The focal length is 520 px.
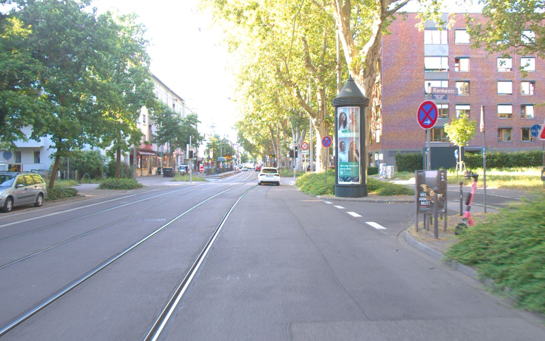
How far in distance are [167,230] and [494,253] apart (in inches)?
315

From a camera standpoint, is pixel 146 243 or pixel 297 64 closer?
pixel 146 243

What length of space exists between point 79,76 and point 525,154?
5282 cm

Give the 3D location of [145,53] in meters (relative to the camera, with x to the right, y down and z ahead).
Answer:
(-10.23, -8.94, 42.26)

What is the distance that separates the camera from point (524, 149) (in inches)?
2753

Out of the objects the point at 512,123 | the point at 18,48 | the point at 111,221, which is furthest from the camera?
the point at 512,123

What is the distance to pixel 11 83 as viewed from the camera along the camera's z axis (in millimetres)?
26199

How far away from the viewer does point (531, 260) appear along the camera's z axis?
559 centimetres

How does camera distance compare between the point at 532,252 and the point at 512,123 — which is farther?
the point at 512,123

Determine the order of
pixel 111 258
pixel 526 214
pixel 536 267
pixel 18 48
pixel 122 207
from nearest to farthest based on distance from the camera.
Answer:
pixel 536 267
pixel 526 214
pixel 111 258
pixel 122 207
pixel 18 48

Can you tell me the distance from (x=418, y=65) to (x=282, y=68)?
31.4 metres

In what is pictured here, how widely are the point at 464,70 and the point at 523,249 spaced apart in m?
68.4

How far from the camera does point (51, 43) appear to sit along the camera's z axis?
28.2 metres

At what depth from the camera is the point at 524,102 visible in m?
70.0

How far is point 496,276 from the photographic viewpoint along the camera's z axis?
256 inches

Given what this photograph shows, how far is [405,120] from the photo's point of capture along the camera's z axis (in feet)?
228

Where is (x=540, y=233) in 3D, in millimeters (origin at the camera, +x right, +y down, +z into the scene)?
(3139, 702, 6068)

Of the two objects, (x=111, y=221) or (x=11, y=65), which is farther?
(x=11, y=65)

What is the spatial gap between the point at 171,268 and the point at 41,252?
122 inches

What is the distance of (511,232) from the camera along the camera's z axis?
666 centimetres

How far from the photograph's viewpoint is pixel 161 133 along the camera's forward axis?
7491 centimetres

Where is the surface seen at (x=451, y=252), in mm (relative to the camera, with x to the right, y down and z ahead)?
(2820, 1230, 8207)

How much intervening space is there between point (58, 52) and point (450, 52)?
5447cm
